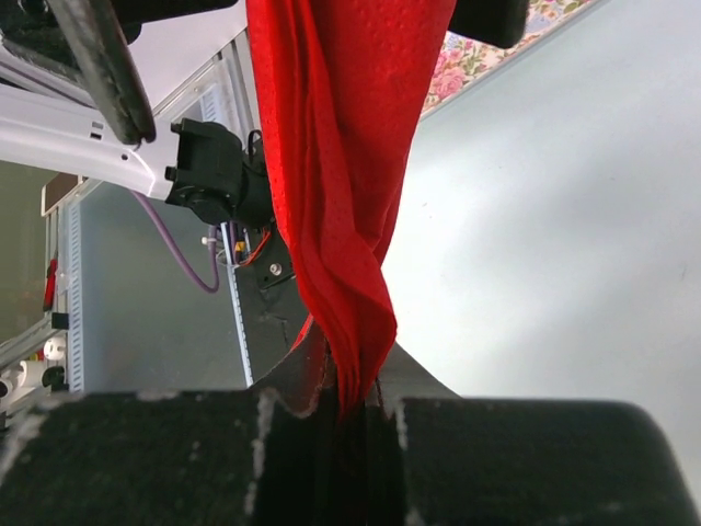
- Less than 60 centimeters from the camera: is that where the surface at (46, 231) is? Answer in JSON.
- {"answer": false}
